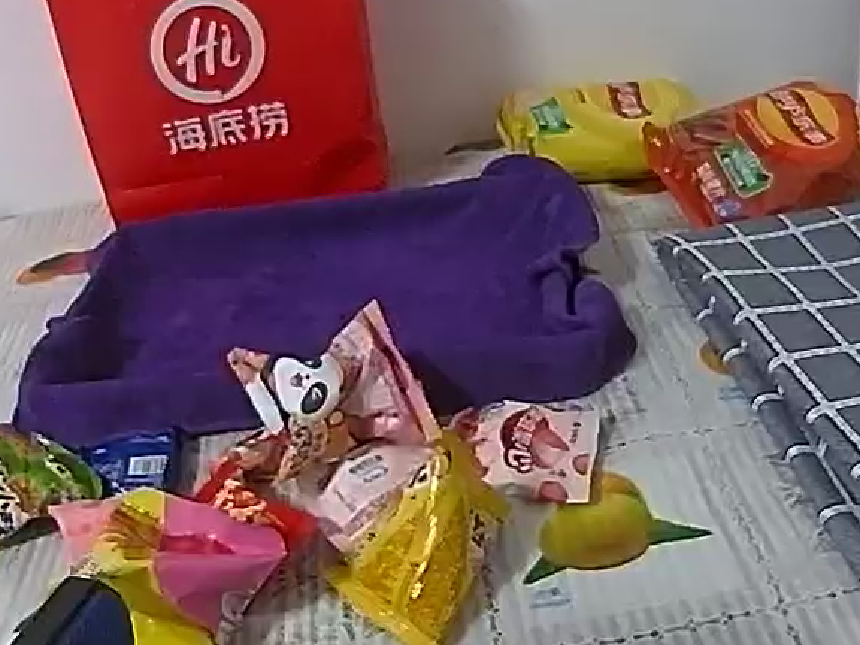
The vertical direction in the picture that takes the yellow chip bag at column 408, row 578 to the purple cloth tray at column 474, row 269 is up.
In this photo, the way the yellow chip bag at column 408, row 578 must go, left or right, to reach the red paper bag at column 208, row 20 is left.
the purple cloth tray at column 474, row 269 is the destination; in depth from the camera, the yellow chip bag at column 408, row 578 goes farther
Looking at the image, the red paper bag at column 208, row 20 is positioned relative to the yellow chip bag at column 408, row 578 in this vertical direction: up.
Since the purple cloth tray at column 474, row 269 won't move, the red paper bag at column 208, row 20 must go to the right in the image to meet it.
